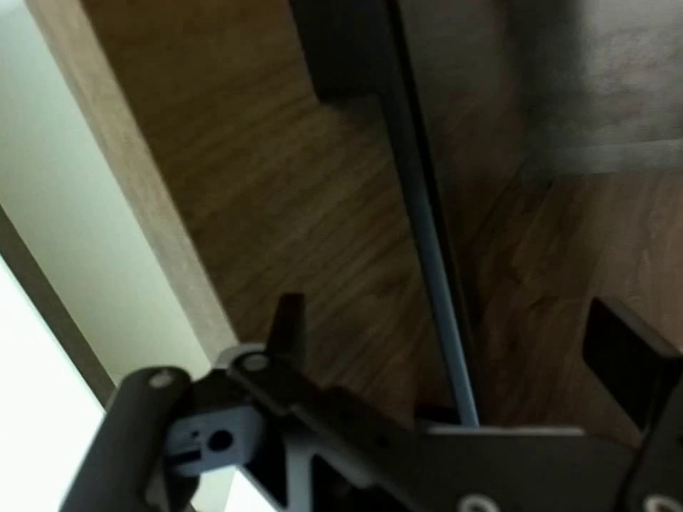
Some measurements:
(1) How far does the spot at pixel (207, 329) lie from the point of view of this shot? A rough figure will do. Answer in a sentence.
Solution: The camera is separated from the spot at pixel (207, 329) by 16 centimetres.
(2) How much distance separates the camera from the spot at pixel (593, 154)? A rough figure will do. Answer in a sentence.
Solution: In camera coordinates, the spot at pixel (593, 154) has a depth of 87 centimetres.
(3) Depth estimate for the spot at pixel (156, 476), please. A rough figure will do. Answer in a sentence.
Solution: In camera coordinates, the spot at pixel (156, 476) has a depth of 8 centimetres.
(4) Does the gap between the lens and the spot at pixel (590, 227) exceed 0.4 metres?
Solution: Yes
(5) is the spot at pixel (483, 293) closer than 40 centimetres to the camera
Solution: No
